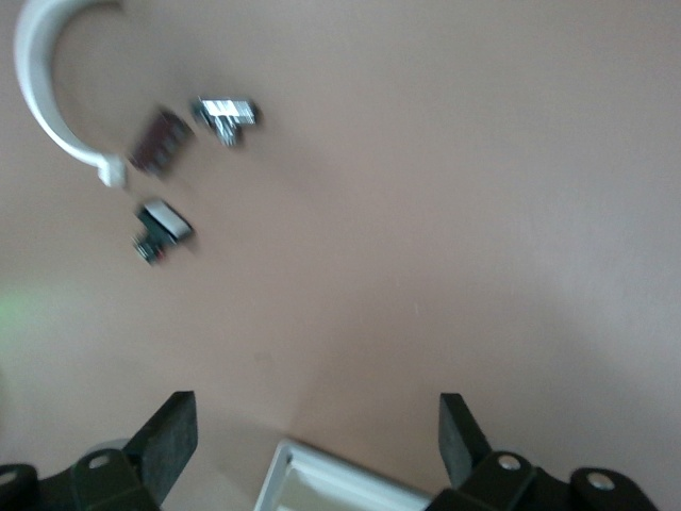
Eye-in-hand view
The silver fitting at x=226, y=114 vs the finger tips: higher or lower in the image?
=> higher
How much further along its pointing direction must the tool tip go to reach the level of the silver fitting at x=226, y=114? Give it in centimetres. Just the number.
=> 23.3
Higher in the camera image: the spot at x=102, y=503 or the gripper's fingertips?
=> the gripper's fingertips
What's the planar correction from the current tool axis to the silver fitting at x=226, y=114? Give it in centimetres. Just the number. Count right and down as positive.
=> -9.9, -17.8
